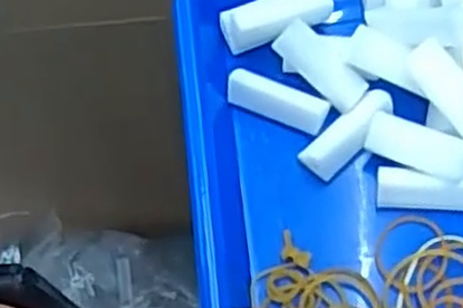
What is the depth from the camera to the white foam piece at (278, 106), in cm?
37.7
